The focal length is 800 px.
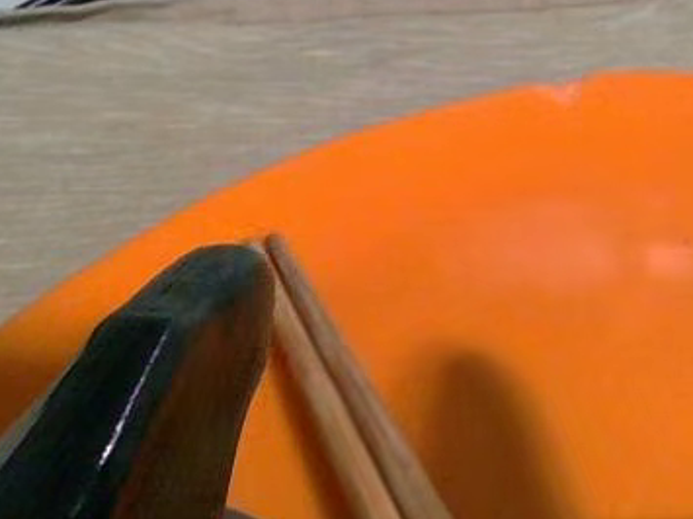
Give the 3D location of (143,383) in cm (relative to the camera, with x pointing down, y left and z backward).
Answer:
(1.1, 1.7, -7.1)

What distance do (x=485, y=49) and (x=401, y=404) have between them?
0.550ft

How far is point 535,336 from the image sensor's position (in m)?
0.16

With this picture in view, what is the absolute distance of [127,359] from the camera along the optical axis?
7.4 centimetres

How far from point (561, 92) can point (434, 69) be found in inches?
2.13

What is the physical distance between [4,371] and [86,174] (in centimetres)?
8.5

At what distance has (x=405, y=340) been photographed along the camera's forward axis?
159mm

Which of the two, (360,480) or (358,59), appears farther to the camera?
(358,59)

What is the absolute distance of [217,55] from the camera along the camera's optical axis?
0.28 m

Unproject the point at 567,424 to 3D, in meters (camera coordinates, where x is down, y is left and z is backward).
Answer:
(0.030, -0.040, -0.141)

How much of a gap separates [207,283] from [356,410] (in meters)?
0.06

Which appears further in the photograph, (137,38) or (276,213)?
(137,38)

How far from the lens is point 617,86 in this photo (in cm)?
22.4

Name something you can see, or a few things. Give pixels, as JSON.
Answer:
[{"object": "shallow orange plastic plate", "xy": [576, 262]}]

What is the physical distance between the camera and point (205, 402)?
0.268 ft

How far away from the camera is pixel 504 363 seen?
6.03 inches

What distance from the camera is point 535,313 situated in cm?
16.2

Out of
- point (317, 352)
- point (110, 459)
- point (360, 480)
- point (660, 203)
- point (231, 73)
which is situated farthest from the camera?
point (231, 73)
